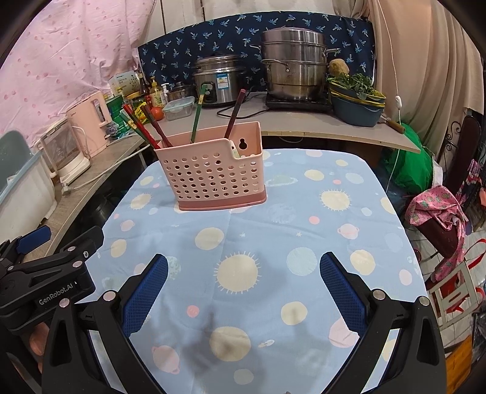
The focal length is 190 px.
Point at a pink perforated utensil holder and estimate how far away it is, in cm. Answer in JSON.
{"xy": [206, 178], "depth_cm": 32.8}
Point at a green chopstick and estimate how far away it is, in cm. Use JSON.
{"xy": [198, 108], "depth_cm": 30.4}
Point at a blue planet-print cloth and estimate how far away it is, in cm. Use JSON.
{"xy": [243, 316], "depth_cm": 22.0}
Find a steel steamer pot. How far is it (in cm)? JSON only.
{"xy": [294, 54], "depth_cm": 51.6}
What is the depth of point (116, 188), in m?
0.635
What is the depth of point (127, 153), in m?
0.522
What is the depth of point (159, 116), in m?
0.809
